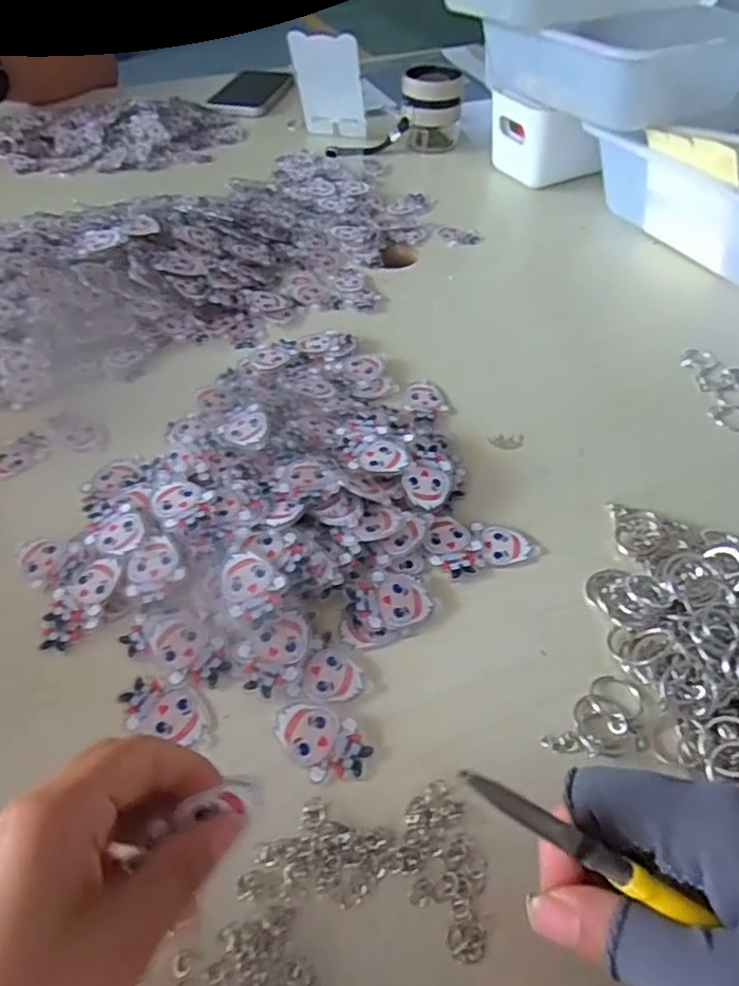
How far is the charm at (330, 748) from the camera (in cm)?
29.6
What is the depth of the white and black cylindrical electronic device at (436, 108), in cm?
74.7
